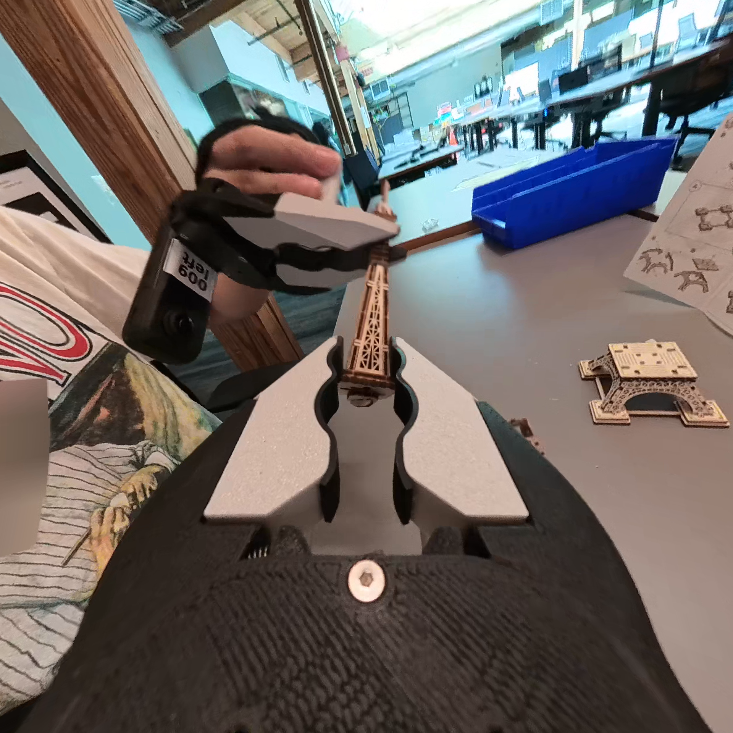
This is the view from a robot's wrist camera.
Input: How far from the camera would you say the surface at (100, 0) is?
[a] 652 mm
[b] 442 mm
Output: a
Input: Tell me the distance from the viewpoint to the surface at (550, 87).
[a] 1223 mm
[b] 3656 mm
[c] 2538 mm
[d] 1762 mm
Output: b
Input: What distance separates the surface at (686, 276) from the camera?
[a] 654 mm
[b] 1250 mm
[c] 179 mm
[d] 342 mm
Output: d
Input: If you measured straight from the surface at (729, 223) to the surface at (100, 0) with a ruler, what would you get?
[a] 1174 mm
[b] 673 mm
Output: a
